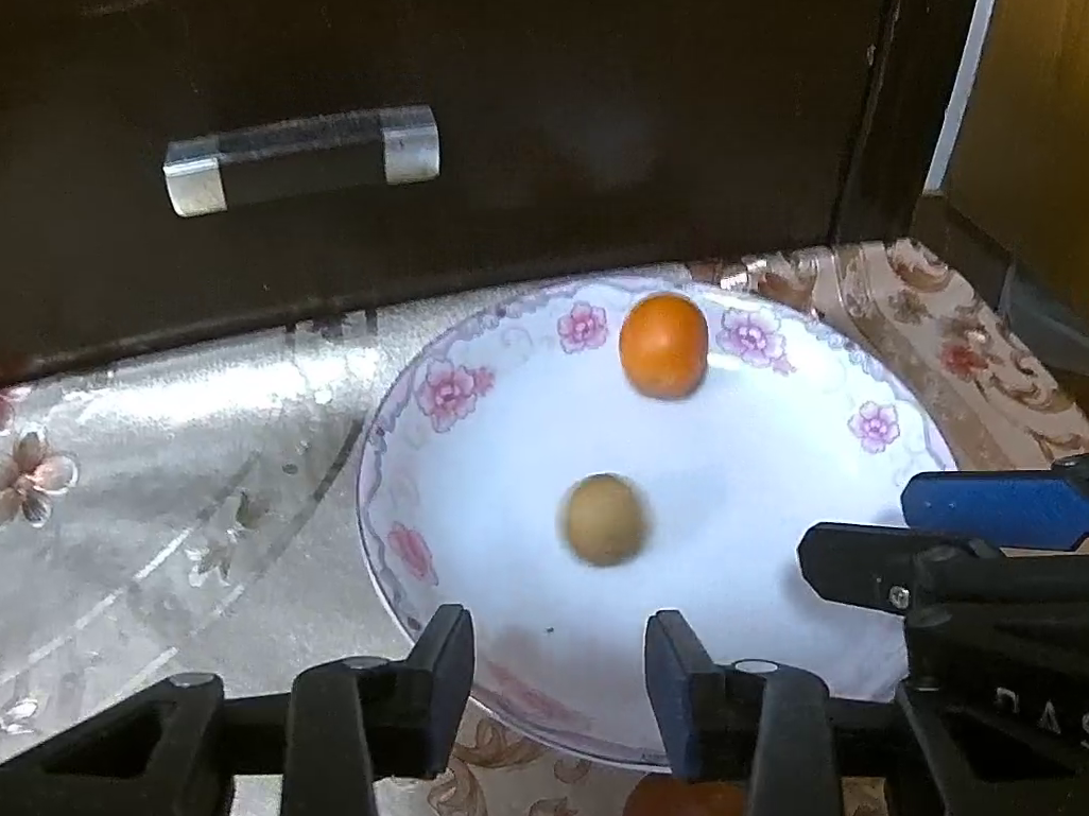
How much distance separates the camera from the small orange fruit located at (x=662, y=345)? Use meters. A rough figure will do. 0.26 m
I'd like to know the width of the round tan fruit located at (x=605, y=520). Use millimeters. 26 mm
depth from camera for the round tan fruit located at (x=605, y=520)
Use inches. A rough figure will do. 9 in
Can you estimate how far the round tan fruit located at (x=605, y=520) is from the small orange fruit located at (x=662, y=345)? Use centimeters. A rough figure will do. 7 cm
